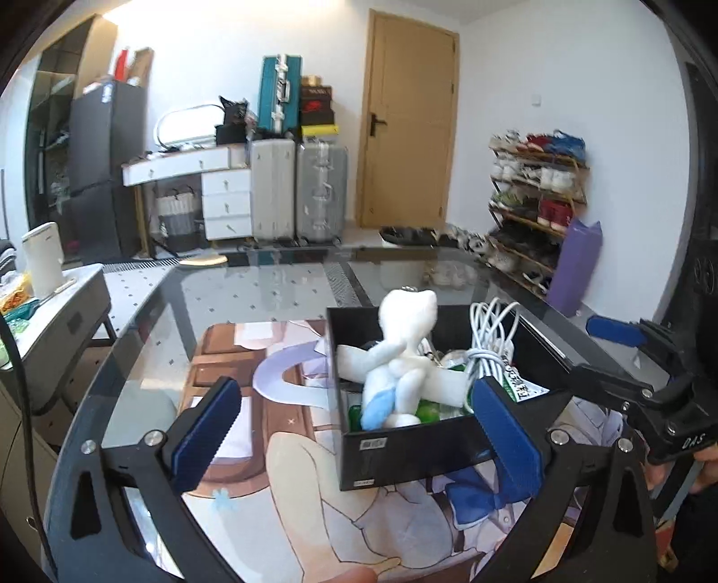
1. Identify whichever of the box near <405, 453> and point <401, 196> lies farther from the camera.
Point <401, 196>, by depth.
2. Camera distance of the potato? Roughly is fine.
I don't see a potato.
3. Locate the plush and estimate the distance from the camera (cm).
<399, 359>, 15 cm
